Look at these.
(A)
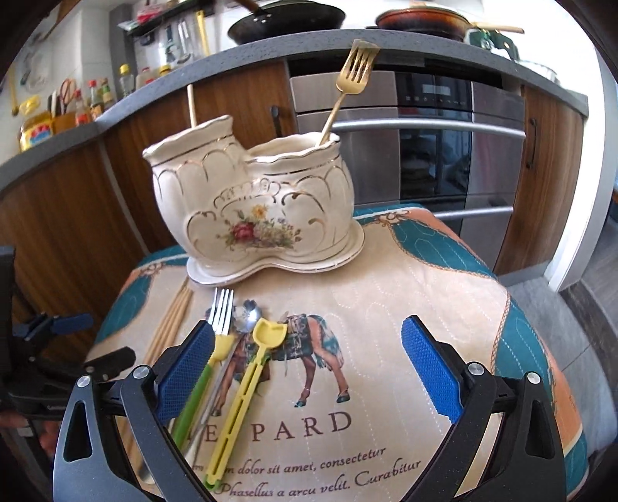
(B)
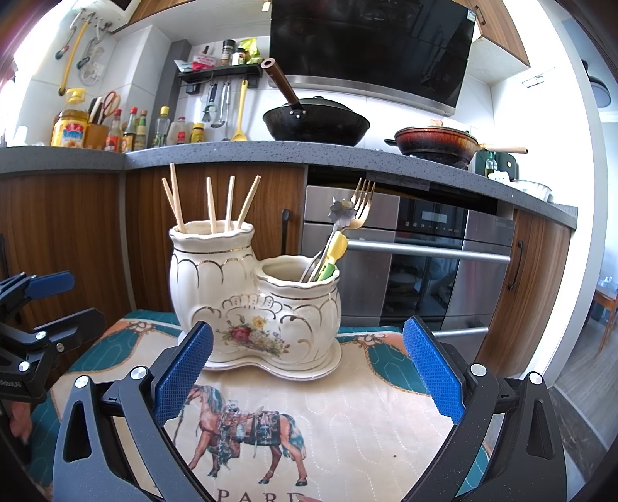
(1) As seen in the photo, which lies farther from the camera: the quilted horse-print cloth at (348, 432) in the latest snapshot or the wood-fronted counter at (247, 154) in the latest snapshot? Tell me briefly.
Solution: The wood-fronted counter sits farther back.
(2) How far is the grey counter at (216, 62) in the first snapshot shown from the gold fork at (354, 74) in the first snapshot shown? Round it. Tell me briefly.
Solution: It's about 0.30 m.
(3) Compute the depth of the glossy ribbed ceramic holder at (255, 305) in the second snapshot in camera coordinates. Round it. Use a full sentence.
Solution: The camera is 0.20 m from the glossy ribbed ceramic holder at (255, 305) in the second snapshot.
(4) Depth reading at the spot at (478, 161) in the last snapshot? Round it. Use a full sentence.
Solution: The camera is 0.85 m from the spot at (478, 161) in the last snapshot.
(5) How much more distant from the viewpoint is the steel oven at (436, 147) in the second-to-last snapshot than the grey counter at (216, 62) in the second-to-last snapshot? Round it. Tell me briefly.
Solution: About 0.13 m.
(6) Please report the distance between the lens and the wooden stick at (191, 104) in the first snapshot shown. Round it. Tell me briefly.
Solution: I'd say 0.18 m.
